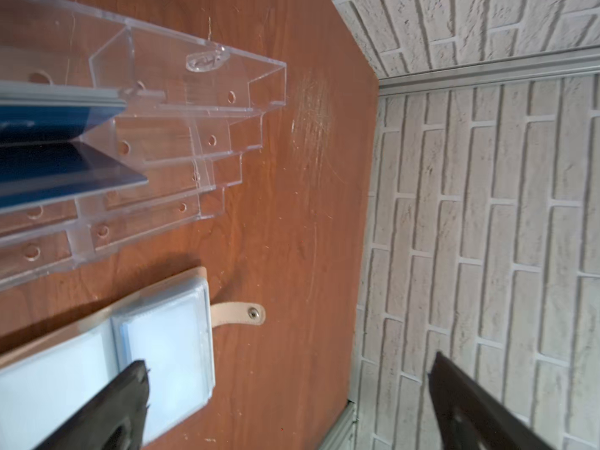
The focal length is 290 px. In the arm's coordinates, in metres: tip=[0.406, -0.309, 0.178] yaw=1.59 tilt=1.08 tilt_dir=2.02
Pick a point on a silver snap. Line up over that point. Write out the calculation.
Silver snap: at (253, 313)
Where the gripper would land: (70, 281)
Error right in the image: about 0.134 m
Error up in the image: about -0.066 m
Image right, in the arm's axes = (cos(yaw), sin(yaw)) = (cos(1.59), sin(1.59)) = (-0.019, 1.000)
Image up, in the arm's axes = (-sin(yaw), cos(yaw)) = (-1.000, -0.019)
Move = error right * image right + error up * image up = 0.134 * (-0.019, 1.000) + (-0.066) * (-1.000, -0.019) = (0.063, 0.135) m
New position = tip + move = (0.406, -0.309) + (0.063, 0.135) = (0.469, -0.174) m
Length of the move = sqrt(0.063^2 + 0.135^2) = 0.149 m
Lined up before moving (within 0.02 m)? 0.149 >= 0.02, so no
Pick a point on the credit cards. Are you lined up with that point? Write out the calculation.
Credit cards: at (1, 120)
Where the gripper would land: (70, 281)
Error right in the image: about -0.046 m
Error up in the image: about 0.077 m
Image right, in the arm's axes = (cos(yaw), sin(yaw)) = (cos(1.59), sin(1.59)) = (-0.019, 1.000)
Image up, in the arm's axes = (-sin(yaw), cos(yaw)) = (-1.000, -0.019)
Move = error right * image right + error up * image up = -0.046 * (-0.019, 1.000) + 0.077 * (-1.000, -0.019) = (-0.076, -0.047) m
New position = tip + move = (0.406, -0.309) + (-0.076, -0.047) = (0.330, -0.356) m
Length of the move = sqrt((-0.076)^2 + (-0.047)^2) = 0.089 m
Lined up (within 0.02 m)? 0.089 >= 0.02, so no
